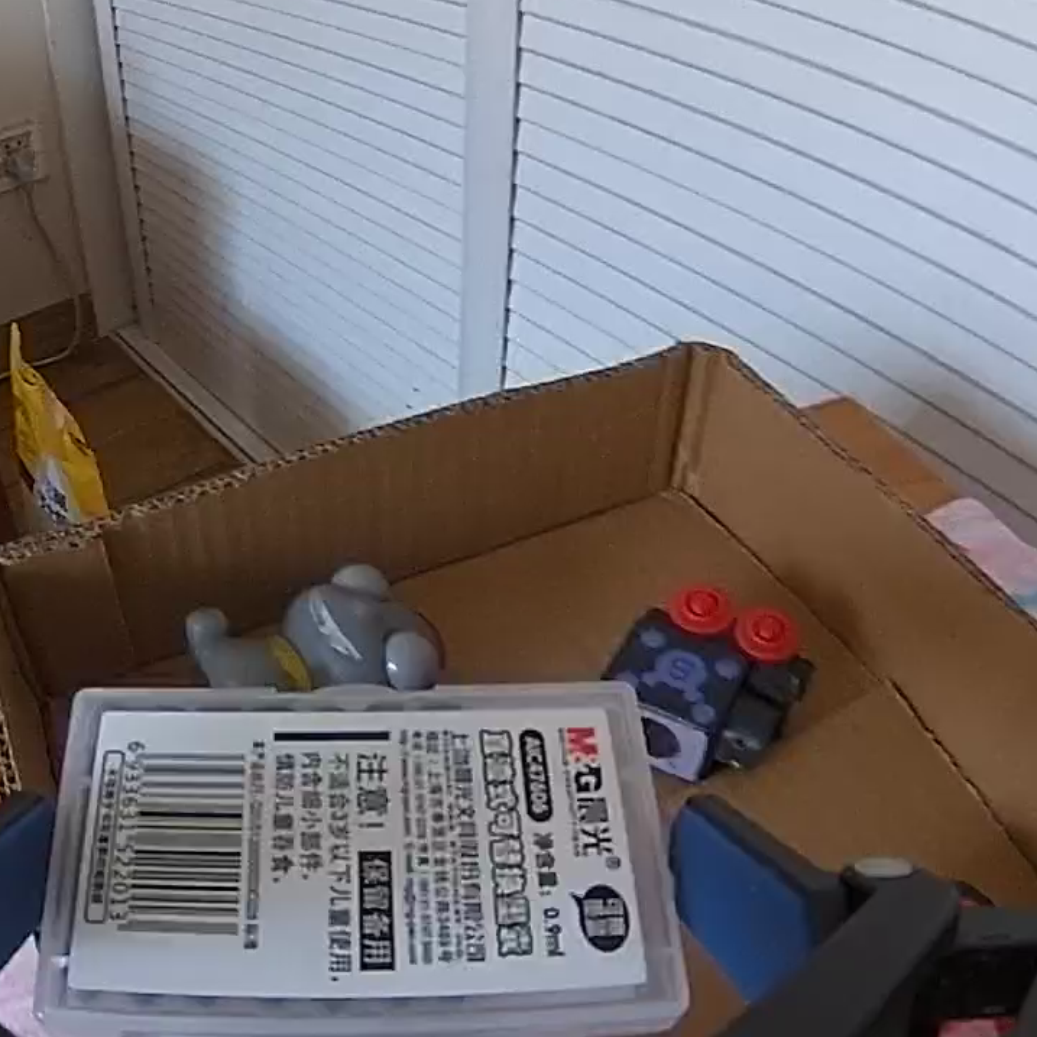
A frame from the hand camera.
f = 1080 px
To be at the barcode label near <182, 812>, must the brown cardboard box near <946, 741> go farther from the camera or closer to it? Answer: closer
Which way must the brown cardboard box near <946, 741> move to reach the barcode label, left or right? Answer: left
Can you tell me if the barcode label is narrow enough for a gripper that opens to 0.04 m? Reply YES or NO. Answer: YES
